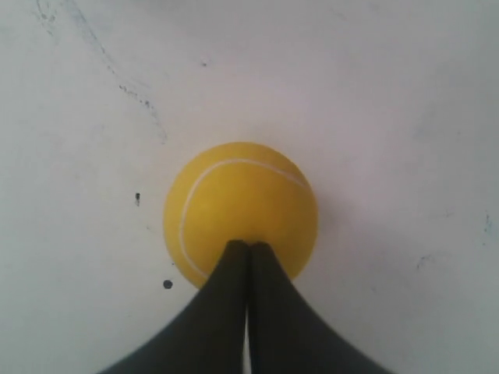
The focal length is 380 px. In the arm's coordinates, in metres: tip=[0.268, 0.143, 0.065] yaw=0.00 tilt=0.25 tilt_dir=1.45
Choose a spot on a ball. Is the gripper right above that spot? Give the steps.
Ball: at (238, 202)
Where the gripper would land: (241, 225)
Gap right in the picture ≈ -0.003 m
Gap up in the picture ≈ 0.020 m
Picture right, in the arm's axes = (cos(yaw), sin(yaw)) = (cos(0.00), sin(0.00)) = (1.000, 0.000)
Picture up, in the arm's axes = (-sin(yaw), cos(yaw)) = (0.000, 1.000)
Move = gap right · picture right + gap up · picture up = -0.003 · (1.000, 0.000) + 0.020 · (0.000, 1.000) = (-0.003, 0.020) m
New position = tip + move = (0.268, 0.143) + (-0.003, 0.020) = (0.265, 0.163) m
Distance to move = √((-0.003)² + 0.020²) = 0.02022 m
Lined up (within 0.02 m)? 0.02022 ≥ 0.02, so no
